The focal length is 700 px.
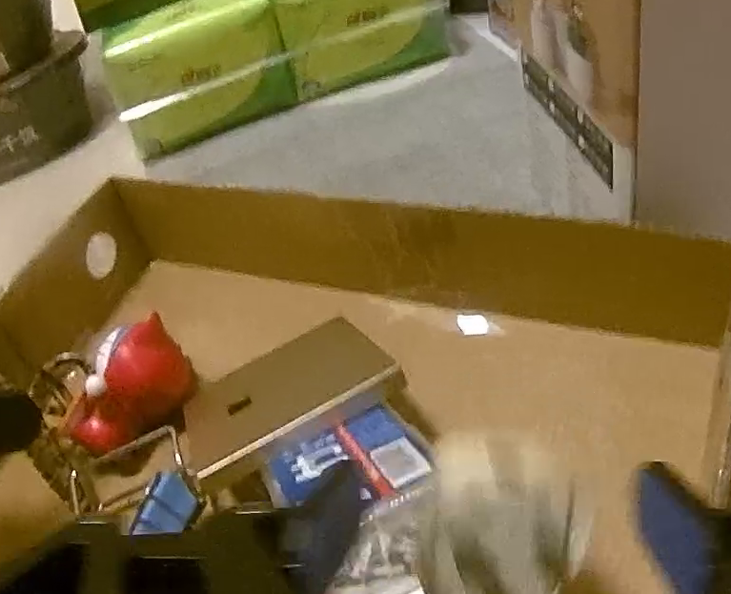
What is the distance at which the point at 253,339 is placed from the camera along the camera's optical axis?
0.357m

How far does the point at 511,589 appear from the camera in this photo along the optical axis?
12.1cm

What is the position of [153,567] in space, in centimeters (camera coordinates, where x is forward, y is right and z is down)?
(8.7, -2.9, 3.5)

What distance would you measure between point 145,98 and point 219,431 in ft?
1.014

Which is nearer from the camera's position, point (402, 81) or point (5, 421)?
point (5, 421)

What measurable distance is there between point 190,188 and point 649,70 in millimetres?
233

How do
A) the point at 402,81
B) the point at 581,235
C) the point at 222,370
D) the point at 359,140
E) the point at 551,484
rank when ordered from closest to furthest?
the point at 551,484 < the point at 581,235 < the point at 222,370 < the point at 359,140 < the point at 402,81

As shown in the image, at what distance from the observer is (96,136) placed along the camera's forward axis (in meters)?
0.591

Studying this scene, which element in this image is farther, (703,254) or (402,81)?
(402,81)

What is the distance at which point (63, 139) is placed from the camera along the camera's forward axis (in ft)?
1.917

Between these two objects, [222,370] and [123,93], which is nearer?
[222,370]

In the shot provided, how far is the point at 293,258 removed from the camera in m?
0.365

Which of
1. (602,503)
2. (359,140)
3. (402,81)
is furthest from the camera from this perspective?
(402,81)

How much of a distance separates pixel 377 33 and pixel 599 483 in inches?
15.08

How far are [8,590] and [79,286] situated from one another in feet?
1.072

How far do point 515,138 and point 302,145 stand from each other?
0.149 m

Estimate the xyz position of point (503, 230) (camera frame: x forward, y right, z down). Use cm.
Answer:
(29.3, 5.7, -2.8)

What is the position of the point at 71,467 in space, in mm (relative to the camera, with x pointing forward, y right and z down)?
(305, -139, 77)

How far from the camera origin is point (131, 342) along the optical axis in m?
0.307

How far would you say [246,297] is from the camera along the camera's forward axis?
1.245 ft

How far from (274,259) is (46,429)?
14.7cm

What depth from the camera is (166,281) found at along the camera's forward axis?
0.406 meters

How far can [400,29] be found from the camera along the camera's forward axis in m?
0.518
